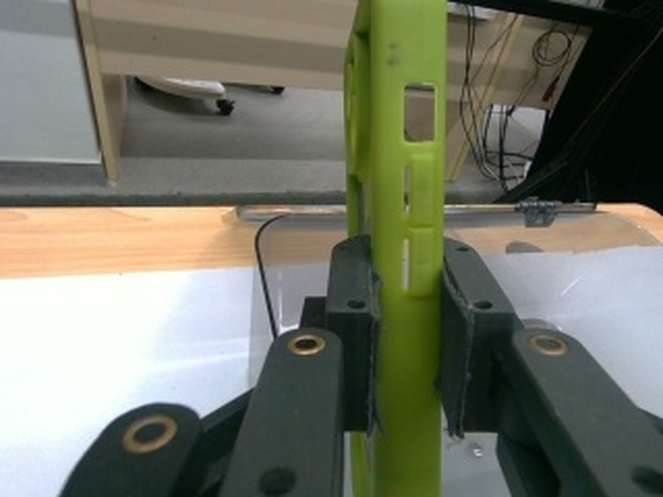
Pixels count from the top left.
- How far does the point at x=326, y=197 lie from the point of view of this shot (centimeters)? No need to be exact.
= 152
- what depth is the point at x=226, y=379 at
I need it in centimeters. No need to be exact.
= 25
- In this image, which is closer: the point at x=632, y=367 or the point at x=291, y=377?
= point at x=291, y=377
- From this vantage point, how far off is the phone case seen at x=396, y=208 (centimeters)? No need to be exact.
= 9
